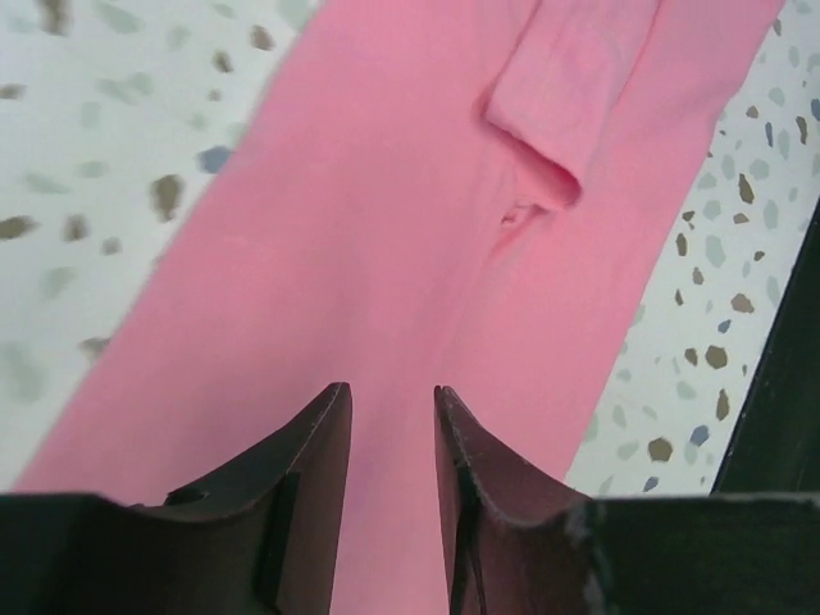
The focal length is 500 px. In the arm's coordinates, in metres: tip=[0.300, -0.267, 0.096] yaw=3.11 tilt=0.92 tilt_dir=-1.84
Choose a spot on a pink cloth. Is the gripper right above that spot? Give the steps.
Pink cloth: at (388, 244)
Spot straight below the gripper: (344, 372)
Error right in the picture ~ 0.020 m
Error up in the picture ~ 0.060 m
Picture right, in the arm's axes = (cos(yaw), sin(yaw)) = (cos(3.11), sin(3.11)) = (-1.000, 0.032)
Picture up, in the arm's axes = (-sin(yaw), cos(yaw)) = (-0.032, -1.000)
Move = error right * picture right + error up * picture up = 0.020 * (-1.000, 0.032) + 0.060 * (-0.032, -1.000) = (-0.022, -0.059) m
New position = tip + move = (0.300, -0.267) + (-0.022, -0.059) = (0.278, -0.326) m
Length of the move = sqrt((-0.022)**2 + (-0.059)**2) = 0.063 m
Lined up (within 0.02 m)? 0.063 >= 0.02, so no
